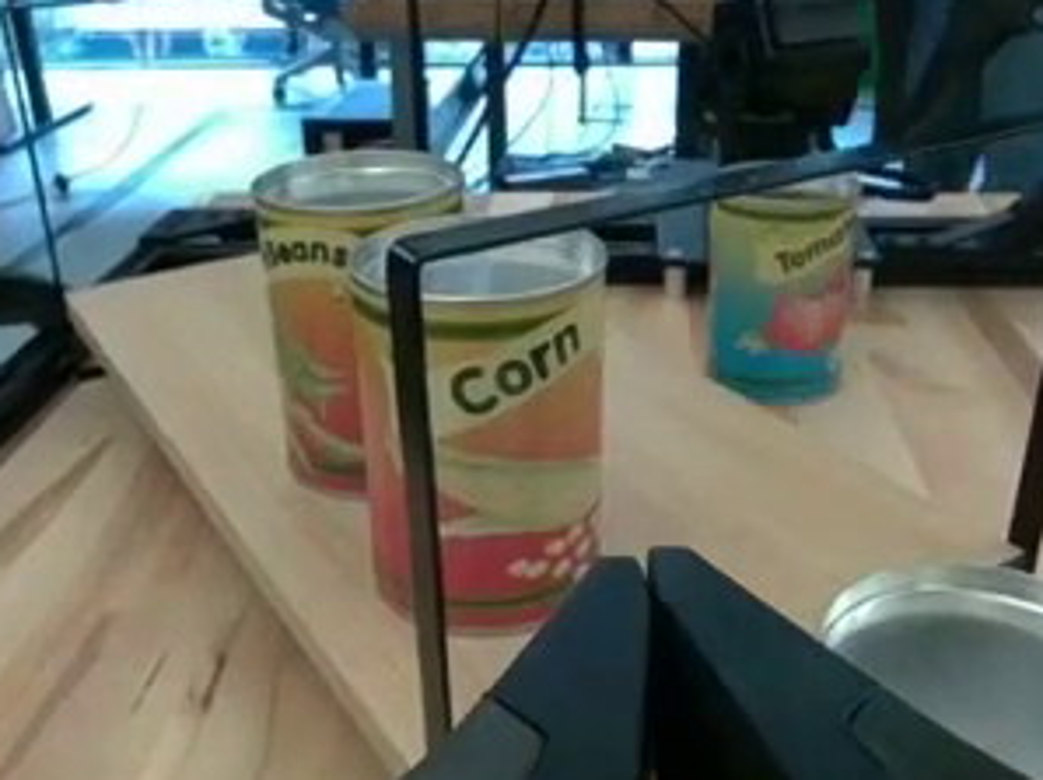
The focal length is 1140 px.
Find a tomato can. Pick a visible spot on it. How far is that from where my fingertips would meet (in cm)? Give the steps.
Where the fingertips would meet: at (638, 602), depth ≈ 11.0 cm
Tomato can: at (782, 236), depth ≈ 50.3 cm
Forward = object depth − fingertip depth = 50.3 − 11.0 = 39.3 cm
Right of the fingertips ≈ 10.0 cm
Down from the fingertips ≈ -9.3 cm
Straight-line distance = √(forward² + right² + down²) = √(39.3² + 10.0² + (-9.3)²) = 41.6 cm
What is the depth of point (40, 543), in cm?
43.5
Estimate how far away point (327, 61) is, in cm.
398.2
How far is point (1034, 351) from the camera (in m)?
0.580
